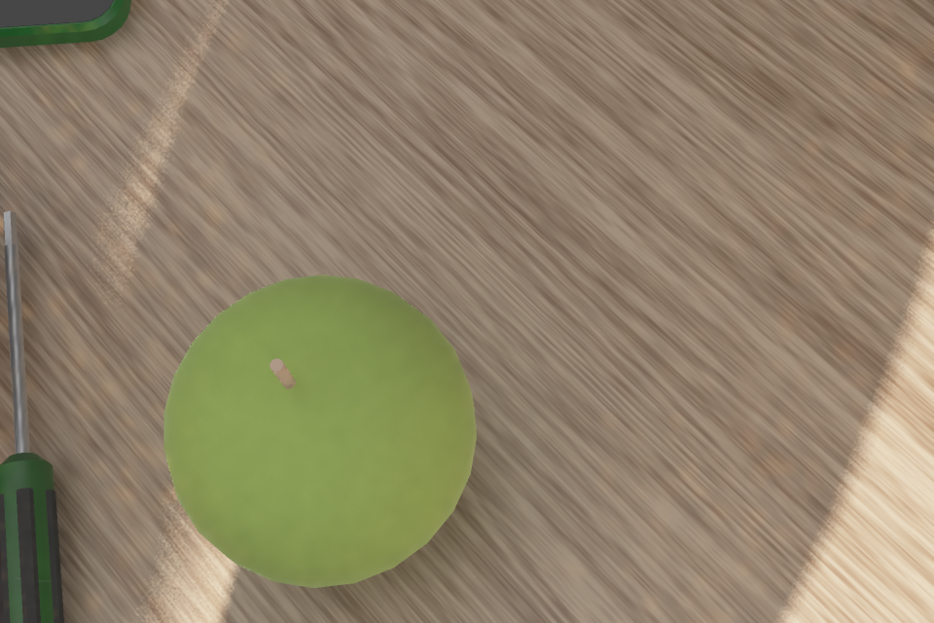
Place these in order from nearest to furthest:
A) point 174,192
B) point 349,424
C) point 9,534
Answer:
point 349,424
point 9,534
point 174,192

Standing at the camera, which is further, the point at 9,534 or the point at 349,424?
the point at 9,534

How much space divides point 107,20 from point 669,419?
189 millimetres

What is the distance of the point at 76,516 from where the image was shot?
0.299 meters

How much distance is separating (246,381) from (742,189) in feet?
0.461

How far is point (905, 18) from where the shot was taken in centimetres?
32.8

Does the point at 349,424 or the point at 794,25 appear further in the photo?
the point at 794,25

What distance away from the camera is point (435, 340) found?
0.846 feet

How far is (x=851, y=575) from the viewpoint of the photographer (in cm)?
27.5

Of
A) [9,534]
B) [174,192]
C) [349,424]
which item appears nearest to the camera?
[349,424]

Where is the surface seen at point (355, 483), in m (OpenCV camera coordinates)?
(-0.021, 0.033, 0.238)

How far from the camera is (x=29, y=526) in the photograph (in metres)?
0.284

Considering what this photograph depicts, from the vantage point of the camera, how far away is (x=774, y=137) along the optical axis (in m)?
0.318

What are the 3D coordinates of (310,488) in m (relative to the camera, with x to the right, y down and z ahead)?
(-0.030, 0.034, 0.237)

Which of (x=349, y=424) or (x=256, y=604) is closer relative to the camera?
(x=349, y=424)

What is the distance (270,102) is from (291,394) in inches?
4.88

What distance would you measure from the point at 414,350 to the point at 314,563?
0.152 feet

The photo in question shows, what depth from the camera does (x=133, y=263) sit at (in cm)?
32.3

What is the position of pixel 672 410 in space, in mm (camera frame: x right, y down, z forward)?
(49, 23, 294)

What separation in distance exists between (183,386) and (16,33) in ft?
0.489

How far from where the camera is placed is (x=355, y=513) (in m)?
0.240

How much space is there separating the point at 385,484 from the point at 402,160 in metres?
0.113

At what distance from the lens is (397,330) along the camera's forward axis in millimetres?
251
